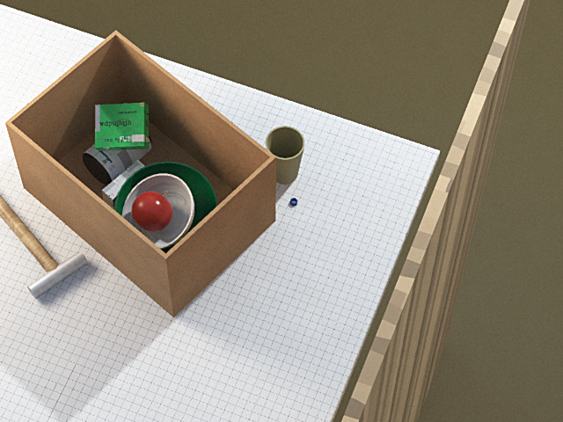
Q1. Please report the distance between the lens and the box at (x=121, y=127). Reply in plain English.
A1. Depth: 2.66 metres.

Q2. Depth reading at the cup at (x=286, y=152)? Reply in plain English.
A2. Its depth is about 2.75 metres.

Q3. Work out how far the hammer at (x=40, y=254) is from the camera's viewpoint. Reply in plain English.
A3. It's 2.65 metres away.

